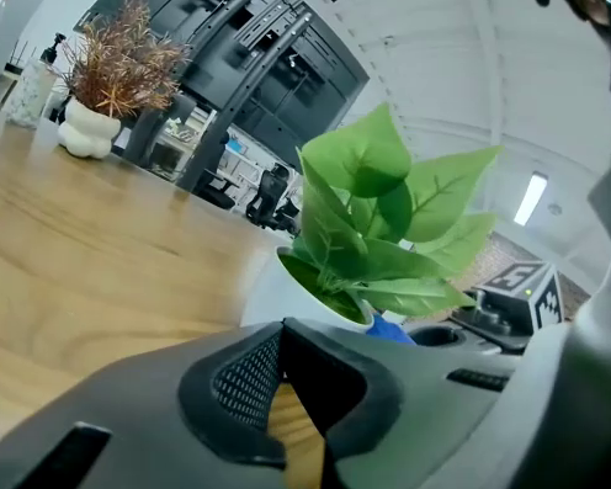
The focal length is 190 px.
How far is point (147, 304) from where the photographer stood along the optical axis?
0.107 m

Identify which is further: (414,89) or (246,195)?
(246,195)

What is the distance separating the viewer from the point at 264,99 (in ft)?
1.884

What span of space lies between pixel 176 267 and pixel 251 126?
63.8 cm

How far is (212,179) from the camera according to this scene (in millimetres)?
1644

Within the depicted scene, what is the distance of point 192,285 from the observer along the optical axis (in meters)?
0.163

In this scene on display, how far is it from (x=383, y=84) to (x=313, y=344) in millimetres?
3015

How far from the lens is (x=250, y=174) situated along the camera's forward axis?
299.3cm

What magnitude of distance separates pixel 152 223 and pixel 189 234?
5.6cm

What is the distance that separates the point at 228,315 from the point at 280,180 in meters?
2.210

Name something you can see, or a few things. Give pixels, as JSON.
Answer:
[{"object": "pot", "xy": [269, 290]}]

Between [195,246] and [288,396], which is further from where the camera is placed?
[195,246]

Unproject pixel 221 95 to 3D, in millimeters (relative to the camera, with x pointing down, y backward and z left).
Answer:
(-501, -472, 269)

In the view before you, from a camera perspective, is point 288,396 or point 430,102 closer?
point 288,396

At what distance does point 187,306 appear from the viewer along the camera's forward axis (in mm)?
138

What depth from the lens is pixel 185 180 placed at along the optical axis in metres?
0.493

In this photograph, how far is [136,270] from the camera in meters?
0.122

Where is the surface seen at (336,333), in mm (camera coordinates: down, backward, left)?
(45, -91, -17)
